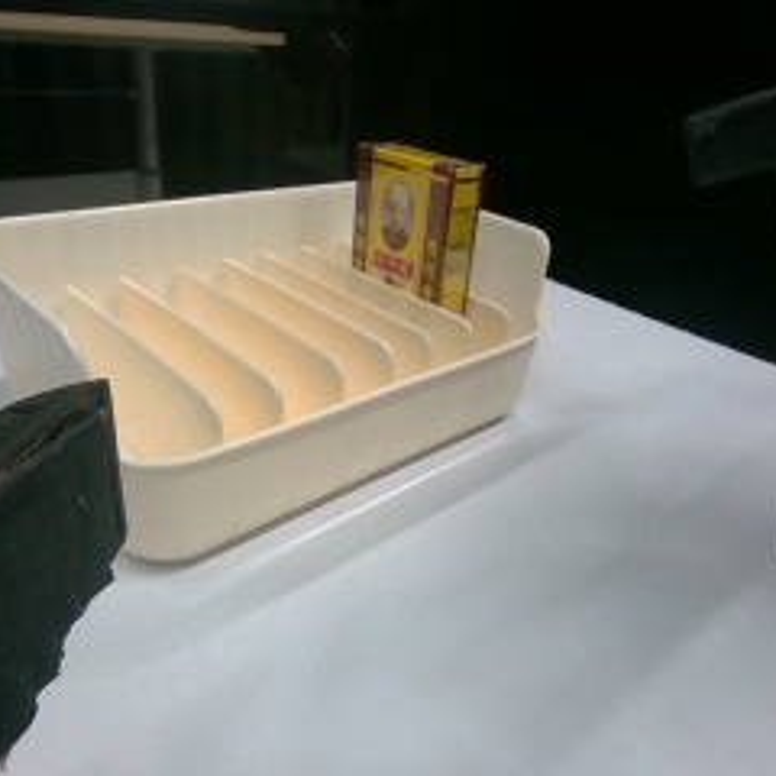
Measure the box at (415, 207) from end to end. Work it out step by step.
Real size ≈ 6.4 cm
Edge pixels: (404, 288), (423, 151)
Size in the image = sqrt((423 - 404)^2 + (288 - 151)^2) = 138 px
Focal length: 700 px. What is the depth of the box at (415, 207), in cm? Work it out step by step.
Depth = focal length * real size / size in the image = 700 * 6.4 / 138 = 32.5 cm
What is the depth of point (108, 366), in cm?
28.2
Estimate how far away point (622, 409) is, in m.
0.388
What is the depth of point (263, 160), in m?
2.498
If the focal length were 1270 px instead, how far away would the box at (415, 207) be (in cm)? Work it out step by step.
Depth = focal length * real size / size in the image = 1270 * 6.4 / 138 = 58.9 cm
